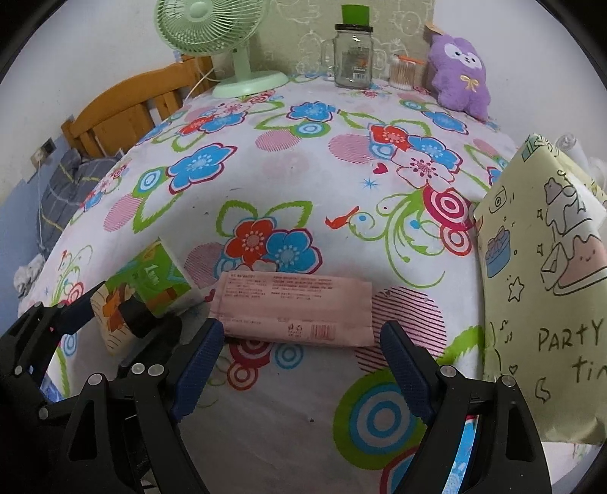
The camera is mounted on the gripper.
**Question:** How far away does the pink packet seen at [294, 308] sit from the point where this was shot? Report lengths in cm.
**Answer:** 12.4 centimeters

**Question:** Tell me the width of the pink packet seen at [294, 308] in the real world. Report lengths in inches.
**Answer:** 1.5 inches

